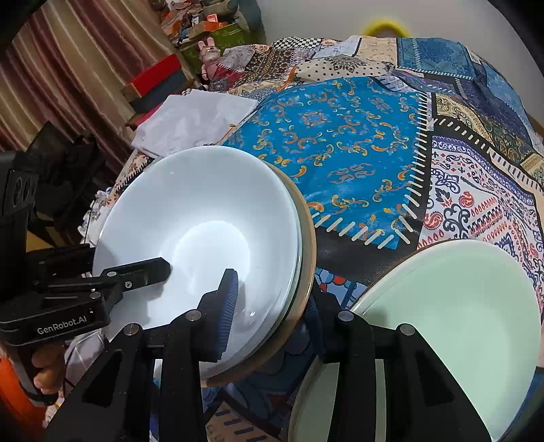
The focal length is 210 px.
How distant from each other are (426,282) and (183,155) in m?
0.174

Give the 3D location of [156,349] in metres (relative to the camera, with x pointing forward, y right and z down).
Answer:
(0.061, -0.041, 0.046)

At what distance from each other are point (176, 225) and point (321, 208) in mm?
115

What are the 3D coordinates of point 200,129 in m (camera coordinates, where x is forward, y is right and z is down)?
(0.529, -0.184, -0.271)

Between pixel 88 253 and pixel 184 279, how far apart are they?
93 millimetres

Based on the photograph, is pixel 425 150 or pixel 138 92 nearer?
pixel 425 150

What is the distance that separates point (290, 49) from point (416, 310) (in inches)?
37.84

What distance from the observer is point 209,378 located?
0.076 metres

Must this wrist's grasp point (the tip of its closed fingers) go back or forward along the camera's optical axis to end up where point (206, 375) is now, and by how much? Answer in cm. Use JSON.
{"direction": "back", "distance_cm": 5.6}

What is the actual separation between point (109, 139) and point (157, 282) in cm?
153.6

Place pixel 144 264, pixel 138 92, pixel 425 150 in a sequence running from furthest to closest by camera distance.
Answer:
pixel 138 92
pixel 425 150
pixel 144 264

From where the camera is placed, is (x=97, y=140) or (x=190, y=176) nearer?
(x=190, y=176)

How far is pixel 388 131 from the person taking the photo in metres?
0.178

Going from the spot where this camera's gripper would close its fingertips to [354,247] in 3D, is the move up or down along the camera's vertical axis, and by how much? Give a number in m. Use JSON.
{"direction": "up", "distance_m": 0.022}

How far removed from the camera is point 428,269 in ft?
0.280

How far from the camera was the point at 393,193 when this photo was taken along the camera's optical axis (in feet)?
0.459

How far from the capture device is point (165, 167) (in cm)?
14.1

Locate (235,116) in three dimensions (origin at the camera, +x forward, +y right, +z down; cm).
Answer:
(48.8, -8.0, -28.4)

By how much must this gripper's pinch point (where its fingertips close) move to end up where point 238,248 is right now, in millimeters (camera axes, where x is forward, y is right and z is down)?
(15, -20, -21)

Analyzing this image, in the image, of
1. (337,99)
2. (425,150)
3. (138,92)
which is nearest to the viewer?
(425,150)

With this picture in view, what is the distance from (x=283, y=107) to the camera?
0.224 meters

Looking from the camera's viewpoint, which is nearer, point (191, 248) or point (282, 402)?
point (282, 402)

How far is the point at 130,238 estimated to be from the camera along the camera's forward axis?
14.3 cm

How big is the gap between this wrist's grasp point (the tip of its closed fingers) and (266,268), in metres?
0.012

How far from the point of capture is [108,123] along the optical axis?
1010 mm

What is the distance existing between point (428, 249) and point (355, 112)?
185 mm

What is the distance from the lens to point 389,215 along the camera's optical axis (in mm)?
133
